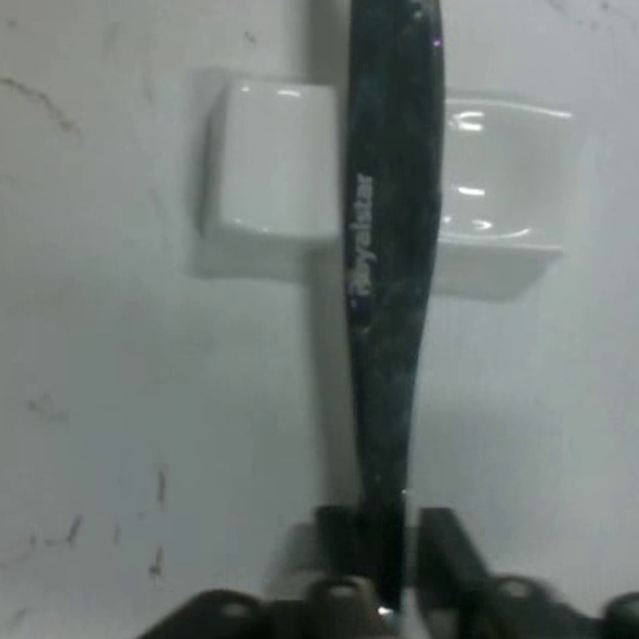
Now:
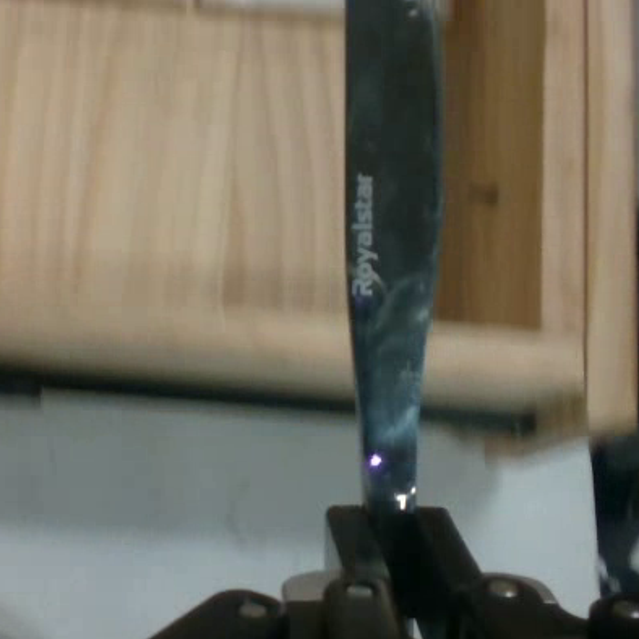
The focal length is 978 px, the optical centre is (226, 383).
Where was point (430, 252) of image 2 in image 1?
moved
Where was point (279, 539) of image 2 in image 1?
out of view
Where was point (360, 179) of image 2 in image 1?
moved
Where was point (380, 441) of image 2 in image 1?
moved
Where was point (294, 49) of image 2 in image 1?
out of view
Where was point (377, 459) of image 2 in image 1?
moved
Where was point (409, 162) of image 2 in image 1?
moved
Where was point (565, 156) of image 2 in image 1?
out of view
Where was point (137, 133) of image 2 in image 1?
out of view
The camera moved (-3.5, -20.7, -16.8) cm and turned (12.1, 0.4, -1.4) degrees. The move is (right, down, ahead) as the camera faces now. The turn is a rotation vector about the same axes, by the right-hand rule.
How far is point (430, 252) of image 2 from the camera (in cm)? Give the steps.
In image 1: it moved, so can't triangulate
Depth by eye ~ 16.7 cm
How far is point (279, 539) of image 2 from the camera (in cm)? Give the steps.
In image 1: out of view, so can't triangulate
Depth by eye ~ 41.4 cm
